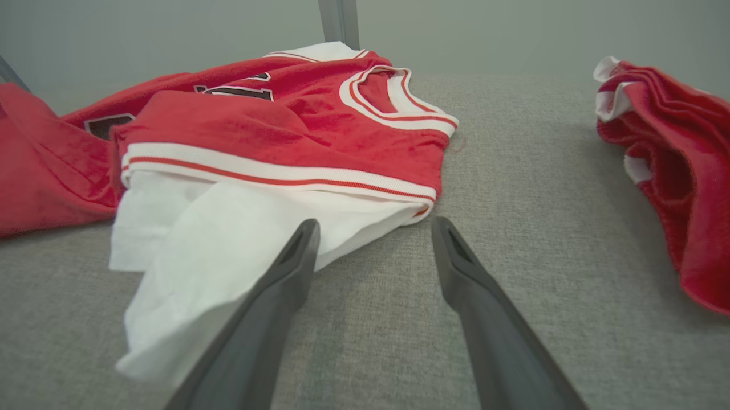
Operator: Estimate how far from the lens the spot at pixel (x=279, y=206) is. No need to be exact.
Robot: 13 cm.
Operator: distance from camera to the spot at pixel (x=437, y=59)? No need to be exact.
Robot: 59 cm.
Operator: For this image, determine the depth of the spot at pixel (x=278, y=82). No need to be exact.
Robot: 26 cm.
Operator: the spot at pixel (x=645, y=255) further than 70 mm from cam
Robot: Yes.
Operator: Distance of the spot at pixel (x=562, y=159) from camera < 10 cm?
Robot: No.
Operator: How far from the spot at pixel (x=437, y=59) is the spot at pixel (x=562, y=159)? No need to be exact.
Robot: 49 cm.
